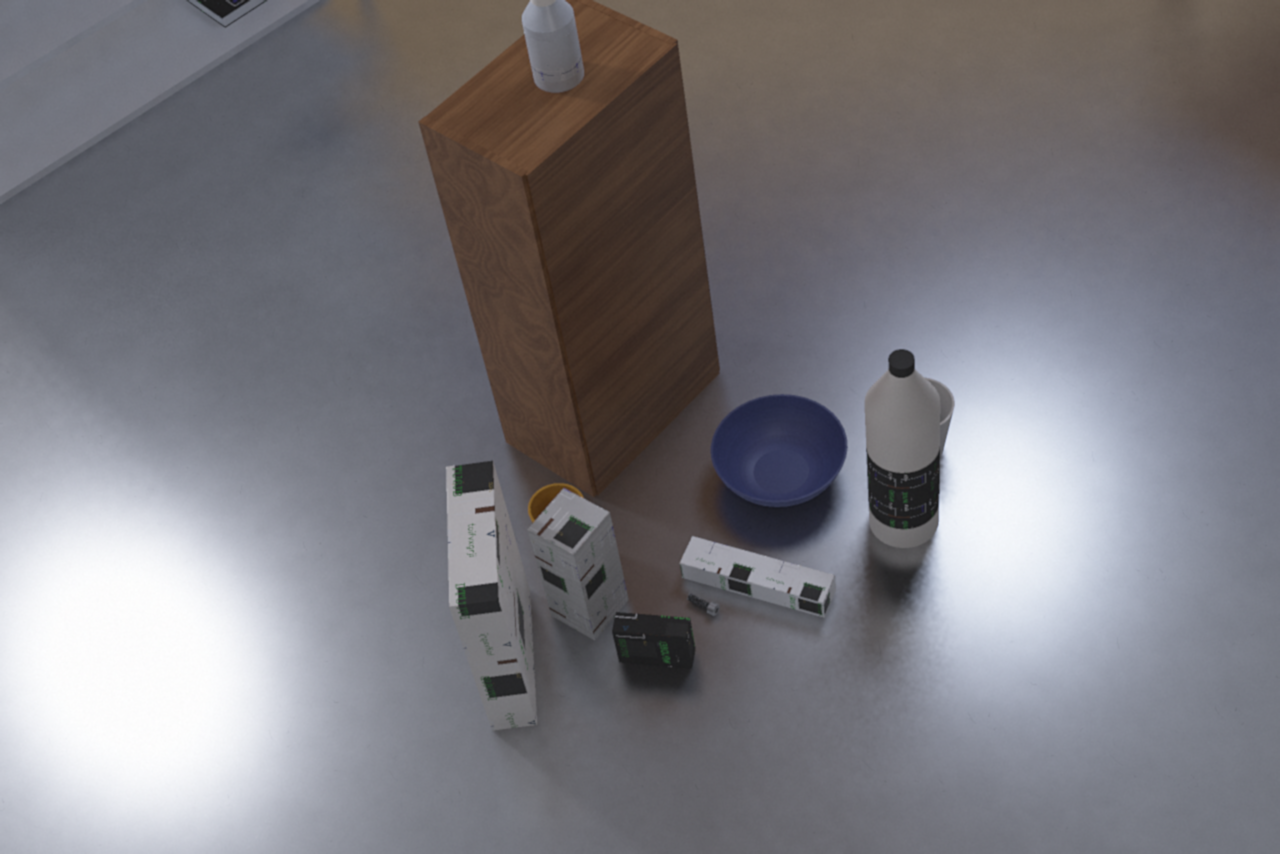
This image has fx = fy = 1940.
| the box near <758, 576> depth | 238 centimetres. |
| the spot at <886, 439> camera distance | 226 centimetres. |
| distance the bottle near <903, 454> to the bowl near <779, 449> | 29 centimetres. |
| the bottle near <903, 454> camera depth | 227 centimetres. |
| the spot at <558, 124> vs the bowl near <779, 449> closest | The spot at <558, 124>. |
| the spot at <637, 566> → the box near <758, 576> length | 16 centimetres. |
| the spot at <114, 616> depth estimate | 250 centimetres. |
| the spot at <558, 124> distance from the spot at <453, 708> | 72 centimetres. |
